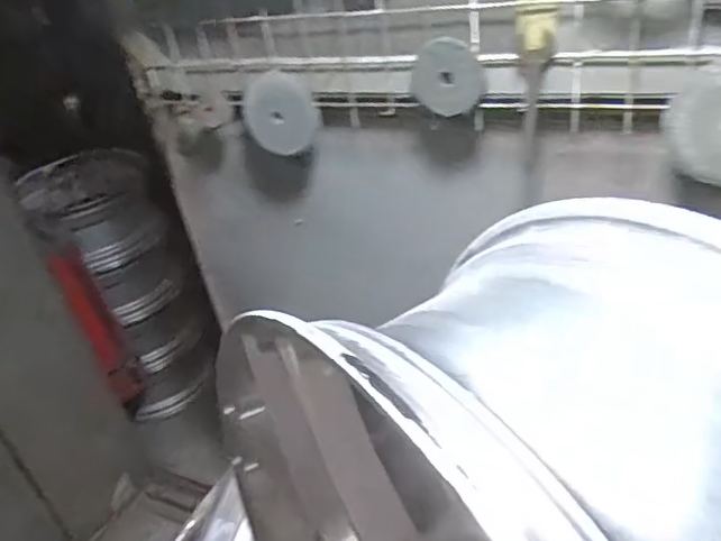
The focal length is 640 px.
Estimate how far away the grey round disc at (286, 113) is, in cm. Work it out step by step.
Edge pixels: (281, 71), (281, 156)
True size ~ 11.0 cm
Size in pixels = 156 - 71 = 85 px
Distance from the camera = focal length * true size / size in pixels = 640 * 11.0 / 85 = 82.8 cm
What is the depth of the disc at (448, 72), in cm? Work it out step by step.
Edge pixels: (448, 36), (448, 117)
True size ~ 9.1 cm
Size in pixels = 117 - 36 = 81 px
Distance from the camera = focal length * true size / size in pixels = 640 * 9.1 / 81 = 71.9 cm
